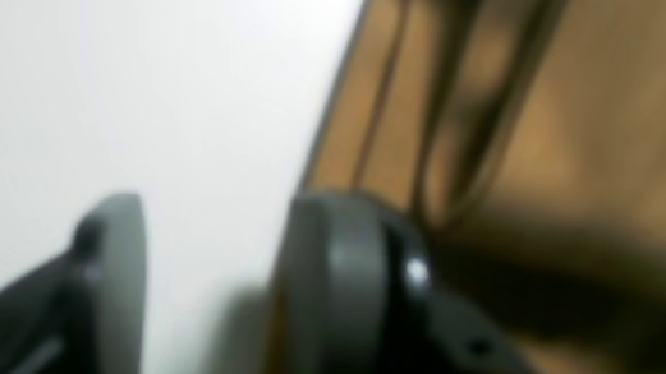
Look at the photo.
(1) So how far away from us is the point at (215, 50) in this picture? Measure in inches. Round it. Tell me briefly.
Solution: Roughly 6 inches from the viewpoint.
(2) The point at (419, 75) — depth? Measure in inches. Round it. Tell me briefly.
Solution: The depth is 6 inches.
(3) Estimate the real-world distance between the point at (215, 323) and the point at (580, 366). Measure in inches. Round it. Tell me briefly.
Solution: roughly 3 inches
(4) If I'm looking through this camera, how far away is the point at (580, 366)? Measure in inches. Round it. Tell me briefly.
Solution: About 6 inches from the camera.
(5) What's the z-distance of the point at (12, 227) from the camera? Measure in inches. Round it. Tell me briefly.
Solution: 5 inches from the camera.
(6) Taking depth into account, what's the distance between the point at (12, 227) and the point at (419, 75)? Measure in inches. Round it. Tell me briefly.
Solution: Estimated: 3 inches.
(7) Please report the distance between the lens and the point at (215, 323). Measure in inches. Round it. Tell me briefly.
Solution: Close to 5 inches.
